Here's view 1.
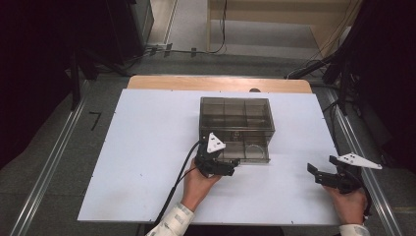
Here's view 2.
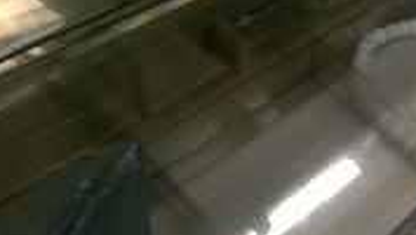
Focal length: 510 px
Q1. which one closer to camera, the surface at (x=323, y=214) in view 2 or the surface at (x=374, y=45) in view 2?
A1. The surface at (x=323, y=214) in view 2

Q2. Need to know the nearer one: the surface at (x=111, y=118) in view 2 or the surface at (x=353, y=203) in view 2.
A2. The surface at (x=111, y=118) in view 2

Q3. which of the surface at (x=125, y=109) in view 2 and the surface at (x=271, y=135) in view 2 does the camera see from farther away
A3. The surface at (x=271, y=135) in view 2

